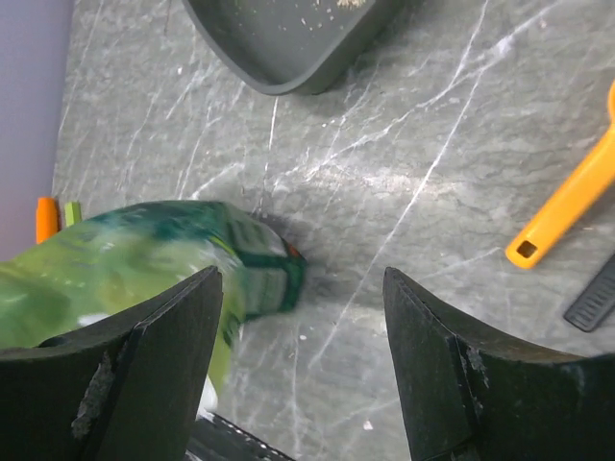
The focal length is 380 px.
Is it the spot at pixel (93, 351) or the spot at pixel (332, 254) that's farther from the camera? Tell me briefly.
The spot at pixel (332, 254), by depth.

Would you say the spot at pixel (375, 84) sits under 0.84 m away from the camera? Reply YES or NO.
YES

Answer this for the image: the spot at pixel (430, 235) closer to the camera than the spot at pixel (425, 373)? Reply YES or NO.
NO

Work out which of the spot at pixel (565, 101) and the spot at pixel (288, 29) is closer to the camera. Answer in a sentence.
The spot at pixel (565, 101) is closest.

Between the spot at pixel (93, 351) and the spot at pixel (332, 254), how far is it, in m? Tell me briefly.
Just about 0.328 m.

what's the real distance the spot at pixel (430, 235) to the spot at pixel (288, 29)
(Unit: m) Tell me briefly.
Straight line: 0.279 m.

